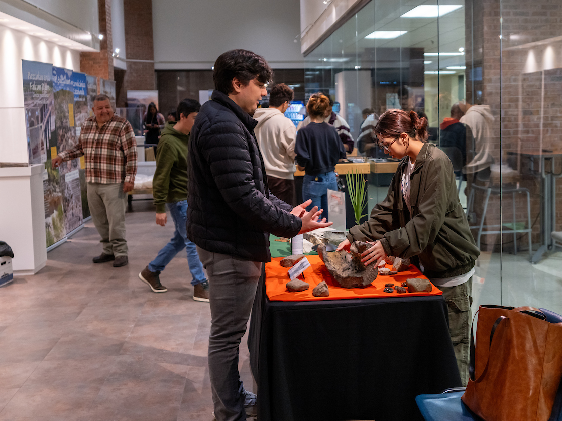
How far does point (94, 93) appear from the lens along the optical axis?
848cm

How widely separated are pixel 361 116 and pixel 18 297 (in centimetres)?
478

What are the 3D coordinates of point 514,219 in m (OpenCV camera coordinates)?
(1.36, 0.05, 3.20)

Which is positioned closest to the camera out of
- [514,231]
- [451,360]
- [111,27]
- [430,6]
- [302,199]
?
[451,360]

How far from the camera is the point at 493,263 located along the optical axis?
11.4 ft

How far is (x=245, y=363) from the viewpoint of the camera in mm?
3148

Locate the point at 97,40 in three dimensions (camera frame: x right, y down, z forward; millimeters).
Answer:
(-3466, -3219, 10359)

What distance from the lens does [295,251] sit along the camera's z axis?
2.69 metres

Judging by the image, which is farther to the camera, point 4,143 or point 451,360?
point 4,143

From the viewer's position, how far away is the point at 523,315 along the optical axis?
4.95 ft

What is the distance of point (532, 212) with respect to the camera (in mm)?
2995

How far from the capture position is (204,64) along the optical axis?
1746cm

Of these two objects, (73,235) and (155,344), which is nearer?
(155,344)

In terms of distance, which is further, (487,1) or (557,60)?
(487,1)

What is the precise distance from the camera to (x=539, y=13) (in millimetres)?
2788

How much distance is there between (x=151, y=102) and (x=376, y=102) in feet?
34.6

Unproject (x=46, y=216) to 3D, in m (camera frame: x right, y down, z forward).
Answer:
(-2.67, 0.06, 6.23)

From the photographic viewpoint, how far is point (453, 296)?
2.22m

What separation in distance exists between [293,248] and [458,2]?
242 centimetres

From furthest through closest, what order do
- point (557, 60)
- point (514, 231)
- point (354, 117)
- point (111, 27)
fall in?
point (111, 27) → point (354, 117) → point (514, 231) → point (557, 60)

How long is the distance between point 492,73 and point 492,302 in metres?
1.45

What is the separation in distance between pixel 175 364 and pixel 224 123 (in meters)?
1.77

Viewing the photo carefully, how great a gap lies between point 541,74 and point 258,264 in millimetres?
1827
